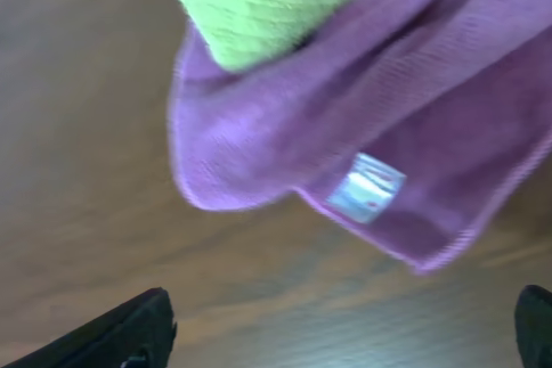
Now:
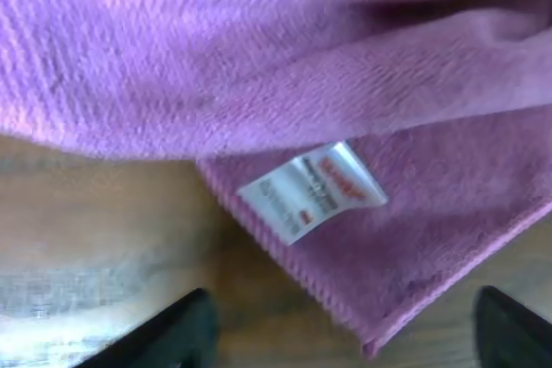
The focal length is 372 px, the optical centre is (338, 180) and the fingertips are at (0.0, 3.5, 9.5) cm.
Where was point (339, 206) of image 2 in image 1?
[388, 189]
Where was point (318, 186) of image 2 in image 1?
[370, 181]
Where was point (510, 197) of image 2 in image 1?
[524, 134]
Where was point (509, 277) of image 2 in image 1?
out of view
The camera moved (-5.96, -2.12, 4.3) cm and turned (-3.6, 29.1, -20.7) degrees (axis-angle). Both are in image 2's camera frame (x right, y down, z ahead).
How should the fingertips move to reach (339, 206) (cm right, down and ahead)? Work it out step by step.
Match in image 1: (388, 189)
Lens distortion: small
Corrected for the turn = (388, 189) rotated by (3.6, -29.1, 20.7) degrees = (194, 148)
Parallax in x = 194 - 339 = -145 px
Pixels from centre = 194 - 338 = -144 px
Depth = (focal length * move right - pixels from centre * move ahead) / parallax = (372 * (-5.96) - (-144) * 4.3) / (-145) = (-2217.12 - (-619.2)) / (-145) = -1597.92 / (-145) = 11.0 cm
Right of the camera = (x - centre x) * depth / focal length = (339 - 338) * 11.0 / 372 = 0.0 cm
Down from the camera = (y - centre y) * depth / focal length = (206 - 180) * 11.0 / 372 = 0.8 cm
Offset = (right, down, depth) - fingertips = (0.0, 0.8, 11.0) - (0.0, 3.5, 9.5) = (0.0, -2.7, 1.5) cm
Is that point where the fingertips would close? no
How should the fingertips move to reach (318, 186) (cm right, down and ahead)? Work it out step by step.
Match in image 1: (370, 181)
Lens distortion: small
Corrected for the turn = (370, 181) rotated by (3.6, -29.1, 20.7) degrees = (177, 132)
Parallax in x = 177 - 318 = -141 px
Pixels from centre = 177 - 338 = -161 px
Depth = (focal length * move right - pixels from centre * move ahead) / parallax = (372 * (-5.96) - (-161) * 4.3) / (-141) = (-2217.12 - (-692.3)) / (-141) = -1524.82 / (-141) = 10.8 cm
Right of the camera = (x - centre x) * depth / focal length = (318 - 338) * 10.8 / 372 = -0.6 cm
Down from the camera = (y - centre y) * depth / focal length = (186 - 180) * 10.8 / 372 = 0.2 cm
Offset = (right, down, depth) - fingertips = (-0.6, 0.2, 10.8) - (0.0, 3.5, 9.5) = (-0.6, -3.3, 1.3) cm
Is that point where the fingertips would close? no
